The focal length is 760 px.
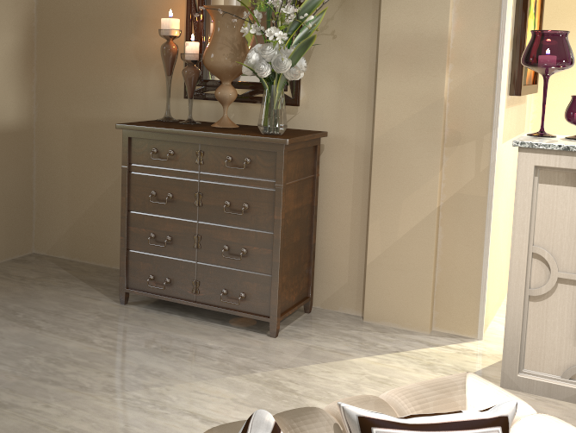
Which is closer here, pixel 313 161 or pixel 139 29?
pixel 313 161

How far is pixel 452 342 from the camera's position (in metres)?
3.21

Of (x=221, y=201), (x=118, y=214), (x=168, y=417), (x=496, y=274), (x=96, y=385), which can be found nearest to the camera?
(x=168, y=417)

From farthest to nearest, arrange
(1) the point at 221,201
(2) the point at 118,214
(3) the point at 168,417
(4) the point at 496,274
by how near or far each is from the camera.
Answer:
(2) the point at 118,214
(4) the point at 496,274
(1) the point at 221,201
(3) the point at 168,417

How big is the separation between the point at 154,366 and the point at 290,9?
4.77 ft

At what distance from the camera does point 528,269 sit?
2.70m

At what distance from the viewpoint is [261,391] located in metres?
2.65

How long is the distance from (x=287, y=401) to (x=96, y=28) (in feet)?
7.20

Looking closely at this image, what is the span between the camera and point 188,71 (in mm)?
3332

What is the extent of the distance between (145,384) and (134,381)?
4cm

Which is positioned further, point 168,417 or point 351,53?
point 351,53

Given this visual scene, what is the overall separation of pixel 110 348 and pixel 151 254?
532 millimetres

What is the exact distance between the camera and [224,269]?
3187 millimetres

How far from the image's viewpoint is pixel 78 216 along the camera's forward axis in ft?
13.2

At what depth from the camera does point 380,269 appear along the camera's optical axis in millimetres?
3316

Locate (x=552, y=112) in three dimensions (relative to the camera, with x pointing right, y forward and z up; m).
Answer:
(1.37, 4.00, 0.54)

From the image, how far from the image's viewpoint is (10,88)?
12.6ft

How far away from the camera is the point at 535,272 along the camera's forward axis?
2.71 meters

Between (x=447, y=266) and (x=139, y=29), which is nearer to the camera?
(x=447, y=266)

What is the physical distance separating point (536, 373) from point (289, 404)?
0.88 m

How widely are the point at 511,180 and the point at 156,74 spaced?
69.8 inches

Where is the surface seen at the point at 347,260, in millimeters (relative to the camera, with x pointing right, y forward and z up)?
(262, 3434, -194)

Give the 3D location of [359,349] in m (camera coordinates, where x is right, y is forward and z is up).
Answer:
(0.28, 3.07, -0.52)
